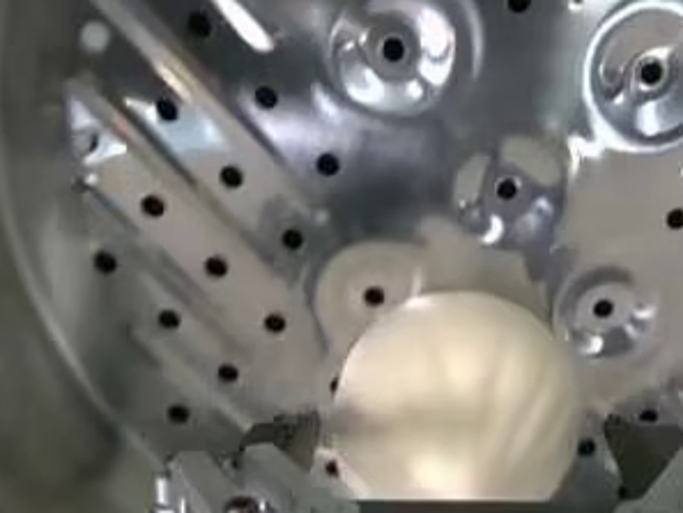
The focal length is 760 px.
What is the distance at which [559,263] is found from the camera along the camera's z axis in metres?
0.23

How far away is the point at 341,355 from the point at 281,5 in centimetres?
10.5

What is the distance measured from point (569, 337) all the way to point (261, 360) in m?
0.10

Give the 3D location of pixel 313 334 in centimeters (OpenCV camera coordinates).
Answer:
(-0.8, 2.4, 23.8)

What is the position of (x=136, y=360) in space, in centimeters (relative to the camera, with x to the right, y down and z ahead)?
(-6.2, 3.2, 24.2)

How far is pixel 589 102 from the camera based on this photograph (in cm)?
20.7

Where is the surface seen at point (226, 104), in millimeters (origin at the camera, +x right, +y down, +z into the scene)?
(-30, -41, 212)

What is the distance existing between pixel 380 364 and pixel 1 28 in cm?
13.8

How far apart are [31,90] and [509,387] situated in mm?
158

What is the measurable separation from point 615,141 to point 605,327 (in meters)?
0.06

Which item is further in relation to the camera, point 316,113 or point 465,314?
point 465,314

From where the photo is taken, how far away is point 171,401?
0.813ft

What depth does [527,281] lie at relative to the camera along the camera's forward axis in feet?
0.75

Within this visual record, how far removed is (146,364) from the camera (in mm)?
243

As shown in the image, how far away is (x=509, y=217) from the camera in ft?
0.72

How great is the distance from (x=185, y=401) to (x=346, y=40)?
12.3 cm

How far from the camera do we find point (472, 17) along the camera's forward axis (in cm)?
20.0

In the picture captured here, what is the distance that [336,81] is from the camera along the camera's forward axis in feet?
0.68

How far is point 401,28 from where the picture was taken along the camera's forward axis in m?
0.20

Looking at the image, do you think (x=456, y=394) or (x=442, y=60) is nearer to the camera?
(x=442, y=60)
